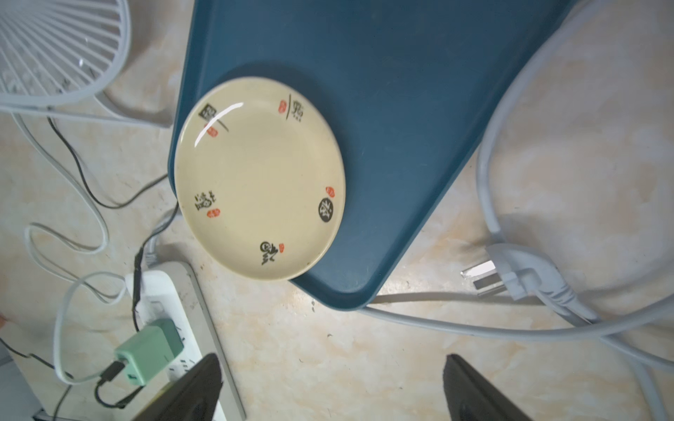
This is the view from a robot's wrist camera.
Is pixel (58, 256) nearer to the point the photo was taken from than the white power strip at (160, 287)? No.
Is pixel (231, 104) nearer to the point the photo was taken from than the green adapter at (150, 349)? Yes.
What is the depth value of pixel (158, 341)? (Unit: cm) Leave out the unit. 24.3
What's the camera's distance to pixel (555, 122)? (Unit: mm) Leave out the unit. 141
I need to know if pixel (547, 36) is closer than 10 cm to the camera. No.
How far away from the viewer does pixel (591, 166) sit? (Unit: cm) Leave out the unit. 14.1
